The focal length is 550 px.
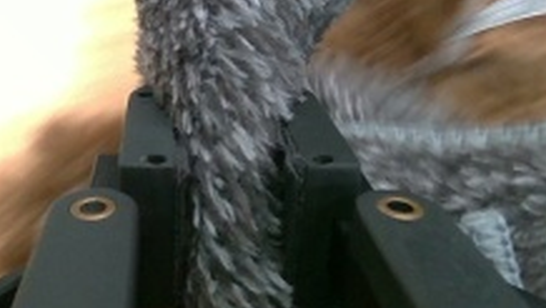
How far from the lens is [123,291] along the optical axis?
6.0cm

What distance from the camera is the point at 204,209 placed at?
0.091 metres

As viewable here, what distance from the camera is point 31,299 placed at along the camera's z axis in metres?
0.057

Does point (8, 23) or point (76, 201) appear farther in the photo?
point (8, 23)

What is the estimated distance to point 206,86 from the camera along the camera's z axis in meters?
0.095

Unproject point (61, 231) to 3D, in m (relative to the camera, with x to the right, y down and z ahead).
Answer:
(-0.028, 0.010, 0.068)

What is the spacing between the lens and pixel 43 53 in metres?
0.311

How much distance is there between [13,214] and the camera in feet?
0.764

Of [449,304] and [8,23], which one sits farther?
[8,23]

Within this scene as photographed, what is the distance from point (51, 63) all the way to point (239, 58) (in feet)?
0.809

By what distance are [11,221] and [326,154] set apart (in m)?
0.192

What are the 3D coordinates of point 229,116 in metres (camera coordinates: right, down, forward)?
(-0.008, -0.007, 0.094)

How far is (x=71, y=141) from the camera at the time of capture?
272 mm

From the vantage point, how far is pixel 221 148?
9.3cm

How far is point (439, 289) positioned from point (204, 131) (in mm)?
46

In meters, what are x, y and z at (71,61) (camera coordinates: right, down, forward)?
(-0.122, -0.056, 0.313)

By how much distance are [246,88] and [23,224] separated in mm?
178

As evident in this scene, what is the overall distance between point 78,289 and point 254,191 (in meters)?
0.039

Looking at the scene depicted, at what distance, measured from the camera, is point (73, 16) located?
1.125 ft

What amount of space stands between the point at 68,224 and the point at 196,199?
0.026m
